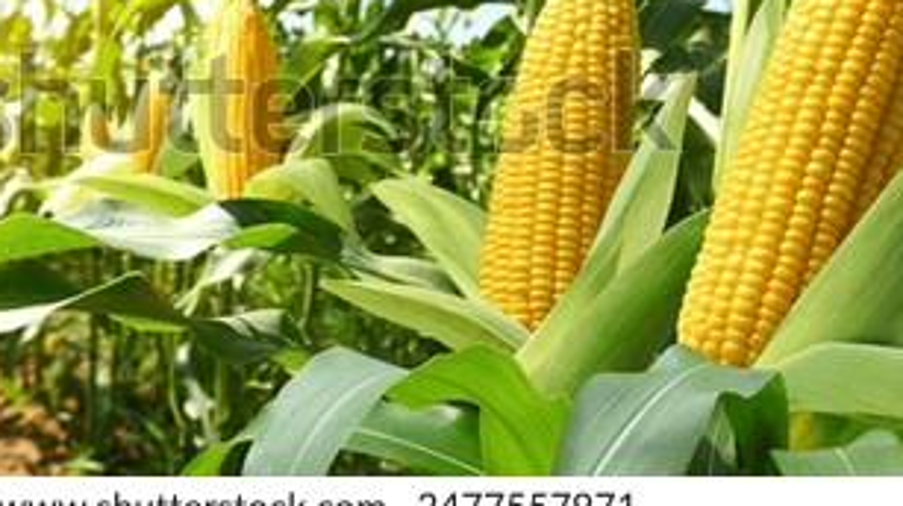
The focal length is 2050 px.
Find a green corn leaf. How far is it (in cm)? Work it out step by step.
Position in the image: (625, 266)
Edges: (569, 392), (692, 75)
Apparent size = sqrt((692 - 569)**2 + (392 - 75)**2) = 340 px
True size ~ 12.2 cm
Depth = focal length * true size / apparent size = 2050 * 12.2 / 340 = 73.6 cm
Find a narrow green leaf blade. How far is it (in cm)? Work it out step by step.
Position in the image: (657, 416)
Edges: (557, 457), (775, 375)
Apparent size = sqrt((775 - 557)**2 + (457 - 375)**2) = 233 px
True size ~ 7.4 cm
Depth = focal length * true size / apparent size = 2050 * 7.4 / 233 = 65.1 cm
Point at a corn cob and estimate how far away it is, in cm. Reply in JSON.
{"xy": [830, 107], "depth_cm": 73.4}
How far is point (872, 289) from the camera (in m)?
0.687
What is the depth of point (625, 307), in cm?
72.5
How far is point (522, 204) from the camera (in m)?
0.818
